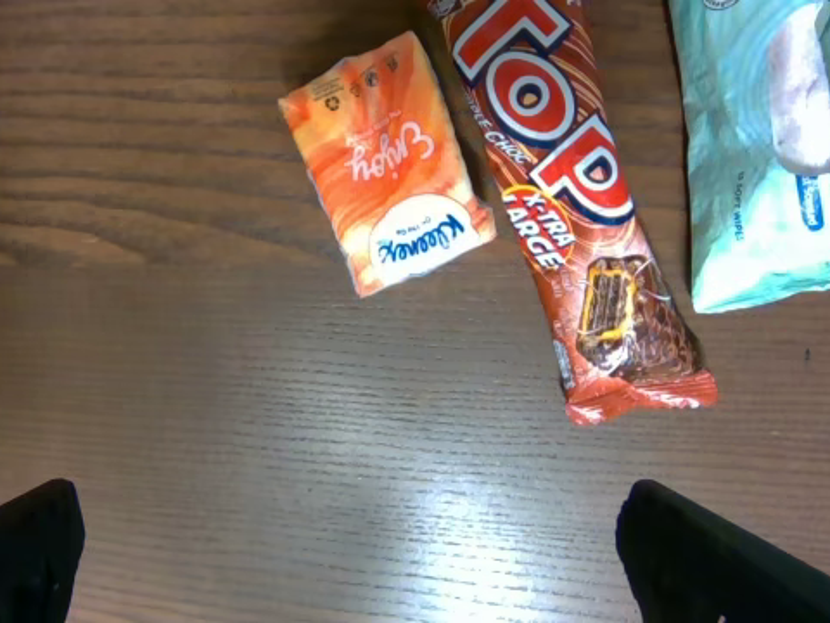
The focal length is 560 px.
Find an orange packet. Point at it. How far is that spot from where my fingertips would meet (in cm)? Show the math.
Where the fingertips would meet: at (342, 511), depth ≈ 9.5 cm
Orange packet: at (369, 122), depth ≈ 18.3 cm
Ahead = object depth − fingertip depth = 18.3 − 9.5 = 8.8 cm
Right of the fingertips ≈ 0.8 cm
Down from the fingertips ≈ -9.6 cm
Straight-line distance = √(ahead² + right² + down²) = √(8.8² + 0.8² + (-9.6)²) = 13.0 cm
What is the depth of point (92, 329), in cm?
24.2
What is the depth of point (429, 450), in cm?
23.2
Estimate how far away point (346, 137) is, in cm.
18.6
